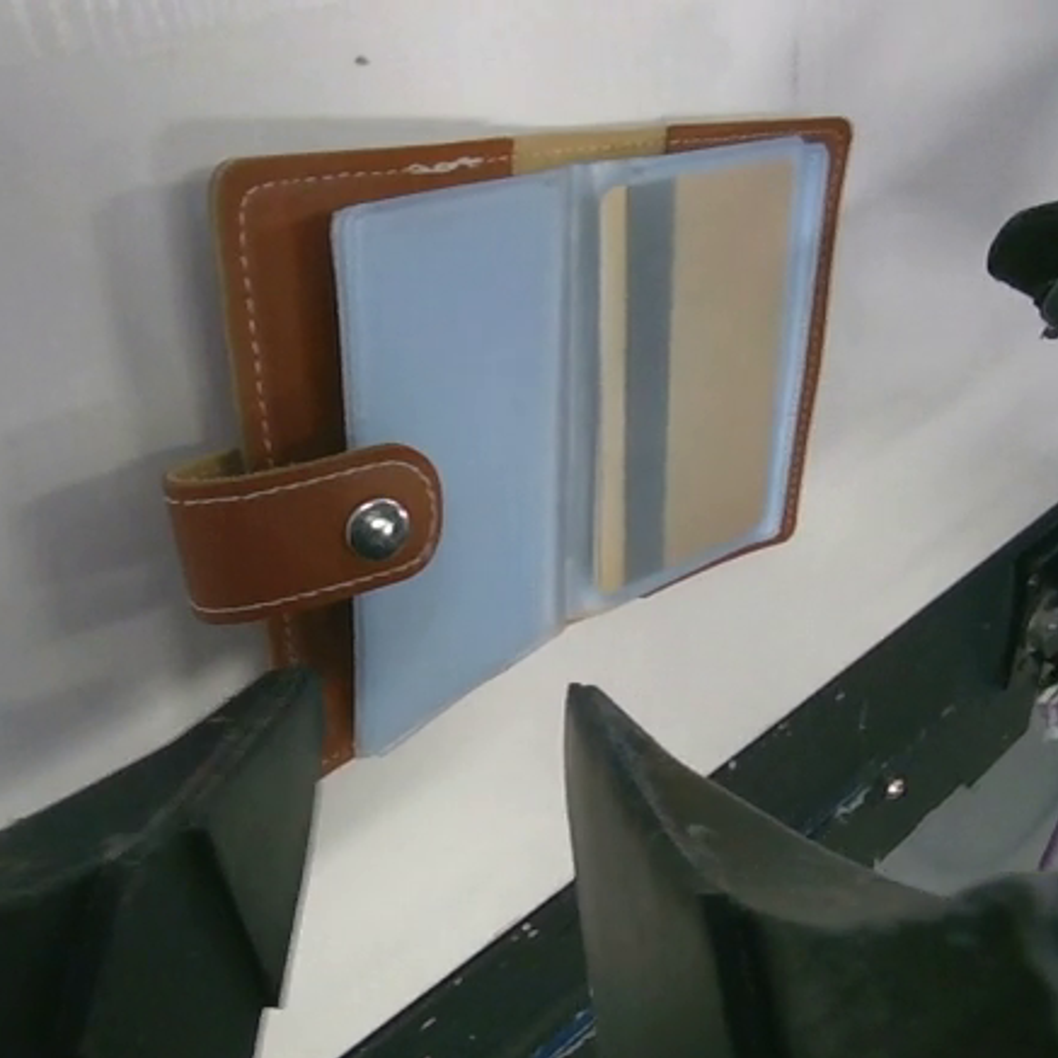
The estimated width of the wallet is 3.8 inches.
The camera's distance to the tan strip at pixel (x=729, y=211) comes out to 7.6 inches.
